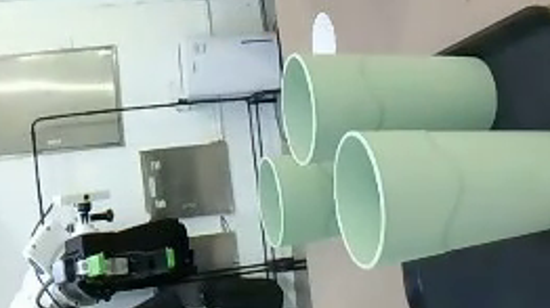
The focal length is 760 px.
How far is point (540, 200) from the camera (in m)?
0.460
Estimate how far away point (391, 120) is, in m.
0.549
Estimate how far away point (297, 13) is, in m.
1.057
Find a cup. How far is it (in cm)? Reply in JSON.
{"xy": [332, 95], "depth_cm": 53.2}
